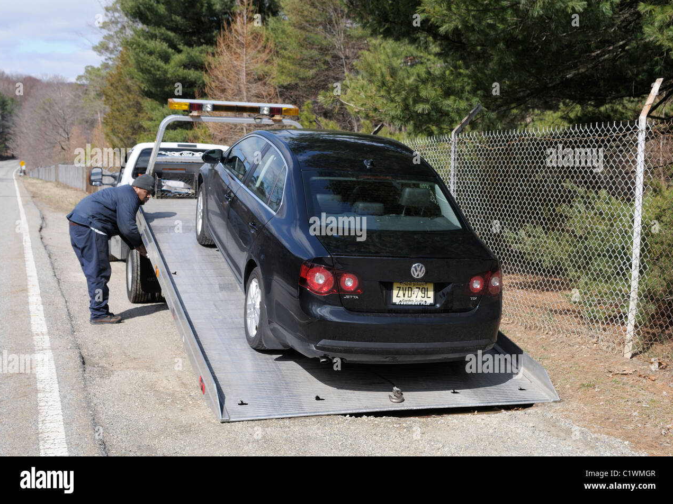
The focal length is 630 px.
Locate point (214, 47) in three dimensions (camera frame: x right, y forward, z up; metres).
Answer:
(-5.96, 30.50, 9.95)

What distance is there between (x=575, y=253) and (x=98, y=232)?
218 inches

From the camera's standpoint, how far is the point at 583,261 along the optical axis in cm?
709

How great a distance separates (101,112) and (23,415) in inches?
2824

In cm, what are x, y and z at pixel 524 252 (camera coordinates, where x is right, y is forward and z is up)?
(256, 851, -1)

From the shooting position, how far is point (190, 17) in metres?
31.0

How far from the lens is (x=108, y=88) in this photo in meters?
46.0

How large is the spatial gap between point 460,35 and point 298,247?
497cm

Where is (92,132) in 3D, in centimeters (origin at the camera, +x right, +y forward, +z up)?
(-2626, 6756, 1290)

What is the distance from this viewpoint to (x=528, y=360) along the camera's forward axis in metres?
5.57

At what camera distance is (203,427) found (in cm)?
455

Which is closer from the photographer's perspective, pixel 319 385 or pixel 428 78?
pixel 319 385

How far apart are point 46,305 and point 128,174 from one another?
2537 millimetres

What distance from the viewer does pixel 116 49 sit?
52790 mm

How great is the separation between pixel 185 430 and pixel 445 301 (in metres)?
2.14

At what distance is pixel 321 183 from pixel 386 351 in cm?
154

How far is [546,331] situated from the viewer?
7202 millimetres

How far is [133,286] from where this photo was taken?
806 cm

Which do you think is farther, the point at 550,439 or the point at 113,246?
the point at 113,246

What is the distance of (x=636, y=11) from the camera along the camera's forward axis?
7.59 m
